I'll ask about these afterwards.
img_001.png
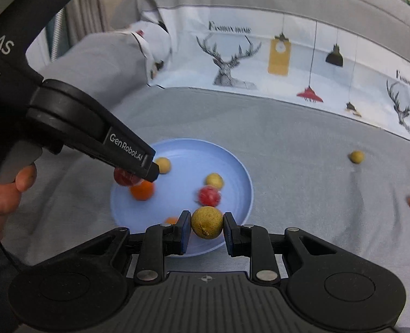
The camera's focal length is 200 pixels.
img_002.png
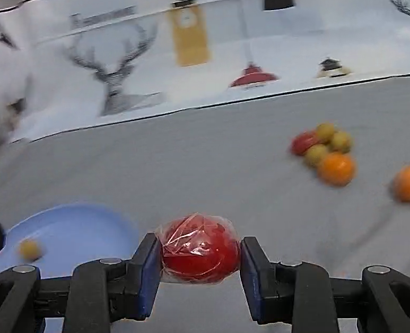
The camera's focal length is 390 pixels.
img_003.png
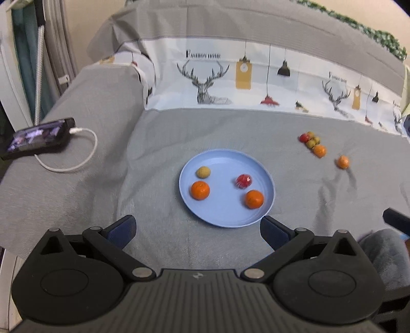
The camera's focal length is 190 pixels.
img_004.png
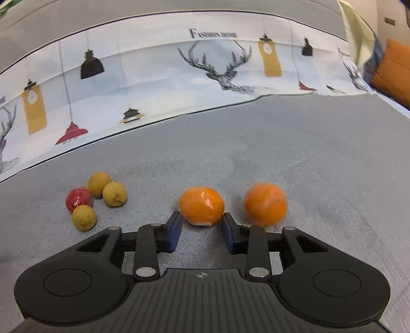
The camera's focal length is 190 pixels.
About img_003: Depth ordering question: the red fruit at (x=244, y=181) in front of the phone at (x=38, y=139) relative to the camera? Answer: Nope
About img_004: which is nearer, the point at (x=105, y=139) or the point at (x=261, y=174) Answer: The point at (x=261, y=174)
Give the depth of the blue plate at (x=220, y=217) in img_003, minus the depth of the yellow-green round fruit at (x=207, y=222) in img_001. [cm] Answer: 22.7 centimetres
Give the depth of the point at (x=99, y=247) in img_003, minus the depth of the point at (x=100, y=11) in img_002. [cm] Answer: -61.2 centimetres
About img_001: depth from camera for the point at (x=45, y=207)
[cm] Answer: 25.3 centimetres
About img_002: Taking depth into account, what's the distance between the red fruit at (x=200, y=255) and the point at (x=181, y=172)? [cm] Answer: 37.9 centimetres
